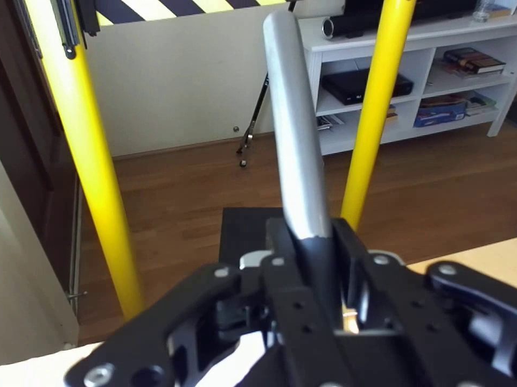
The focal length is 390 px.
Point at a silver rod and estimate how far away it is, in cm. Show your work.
Pixel: (301, 165)
Opposite edges: (274, 127), (315, 122)
Size in pixels = sqrt((315 - 274)^2 + (127 - 122)^2) = 41 px
Physical size: about 1.7 cm
Distance from the camera = focal length * physical size / size in pixels = 390 * 1.7 / 41 = 16.2 cm
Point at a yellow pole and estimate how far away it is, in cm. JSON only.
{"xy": [66, 70], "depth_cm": 57.4}
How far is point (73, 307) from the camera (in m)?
1.334
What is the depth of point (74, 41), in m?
0.549
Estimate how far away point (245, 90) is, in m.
1.987
